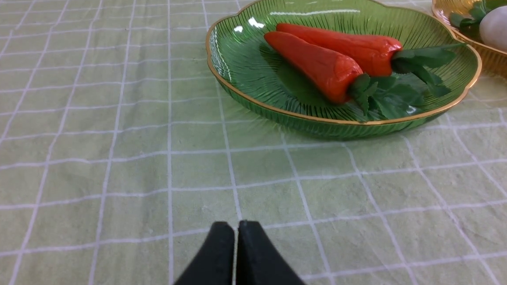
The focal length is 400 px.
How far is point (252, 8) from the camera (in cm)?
43.7
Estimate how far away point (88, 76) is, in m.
0.41
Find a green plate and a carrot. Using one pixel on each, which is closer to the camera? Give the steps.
Green plate: pixel (264, 83), depth ≈ 39.8 cm
Carrot: pixel (330, 68), depth ≈ 34.8 cm
Depths: 34.8 < 39.8
Answer: carrot
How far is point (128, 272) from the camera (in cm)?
24.3
